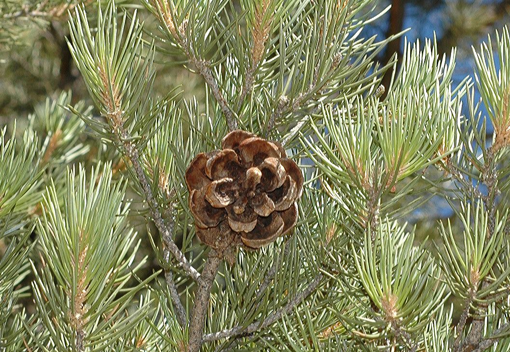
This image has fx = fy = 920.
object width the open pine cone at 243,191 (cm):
5.0
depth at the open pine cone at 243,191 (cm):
40.2
